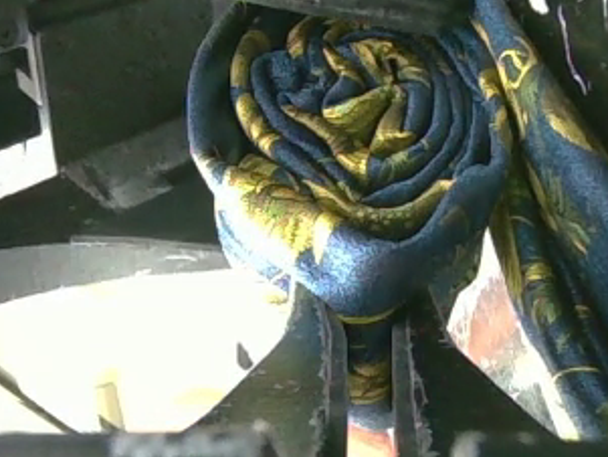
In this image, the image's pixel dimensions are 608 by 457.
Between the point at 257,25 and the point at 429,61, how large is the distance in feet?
0.113

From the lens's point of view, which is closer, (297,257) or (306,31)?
(297,257)

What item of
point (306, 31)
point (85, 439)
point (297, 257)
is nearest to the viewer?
point (85, 439)

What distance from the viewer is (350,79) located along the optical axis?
0.137 m

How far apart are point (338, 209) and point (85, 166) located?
99 mm

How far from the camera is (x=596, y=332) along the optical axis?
0.115 metres

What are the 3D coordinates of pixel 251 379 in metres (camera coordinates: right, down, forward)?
(-0.006, 0.018, 0.096)

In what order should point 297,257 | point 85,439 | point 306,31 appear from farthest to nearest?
point 306,31
point 297,257
point 85,439

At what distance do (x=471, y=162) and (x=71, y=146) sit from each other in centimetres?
11.3

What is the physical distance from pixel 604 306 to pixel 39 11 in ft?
0.446

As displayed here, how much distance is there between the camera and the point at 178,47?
0.206 m

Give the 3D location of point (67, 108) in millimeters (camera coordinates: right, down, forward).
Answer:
(-56, -29, 193)

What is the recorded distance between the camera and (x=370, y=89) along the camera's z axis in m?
0.136

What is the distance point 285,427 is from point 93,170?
13.4 cm

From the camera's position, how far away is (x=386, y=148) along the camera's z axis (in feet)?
0.422

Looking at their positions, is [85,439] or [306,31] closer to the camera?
[85,439]

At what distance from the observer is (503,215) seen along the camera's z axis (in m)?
0.129

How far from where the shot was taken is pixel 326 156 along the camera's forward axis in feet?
0.424

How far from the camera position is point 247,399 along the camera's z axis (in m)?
0.089

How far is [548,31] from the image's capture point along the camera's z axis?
122mm

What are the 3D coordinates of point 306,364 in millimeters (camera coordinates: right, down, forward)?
(0, 17, 99)
